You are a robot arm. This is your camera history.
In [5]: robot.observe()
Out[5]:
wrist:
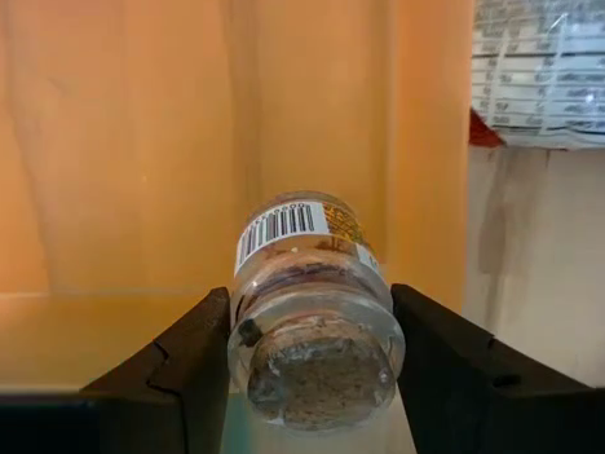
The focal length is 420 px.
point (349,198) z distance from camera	18.5 cm
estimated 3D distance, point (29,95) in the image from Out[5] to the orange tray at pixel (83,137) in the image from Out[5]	2.9 cm
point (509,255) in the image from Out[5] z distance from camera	19.1 cm
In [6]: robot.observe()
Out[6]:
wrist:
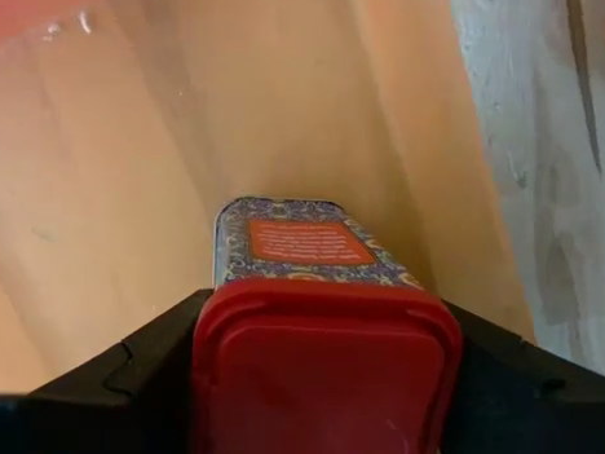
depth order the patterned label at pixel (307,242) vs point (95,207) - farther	point (95,207)
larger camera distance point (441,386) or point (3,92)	point (3,92)
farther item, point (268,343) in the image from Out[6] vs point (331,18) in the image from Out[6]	point (331,18) in the image from Out[6]
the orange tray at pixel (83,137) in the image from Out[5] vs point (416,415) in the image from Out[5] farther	the orange tray at pixel (83,137) in the image from Out[5]
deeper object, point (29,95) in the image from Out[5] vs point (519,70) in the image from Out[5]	point (29,95) in the image from Out[5]
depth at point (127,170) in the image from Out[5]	18.2 cm
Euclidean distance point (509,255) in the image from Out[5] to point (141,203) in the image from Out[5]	16.6 cm
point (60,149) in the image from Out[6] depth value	15.1 cm
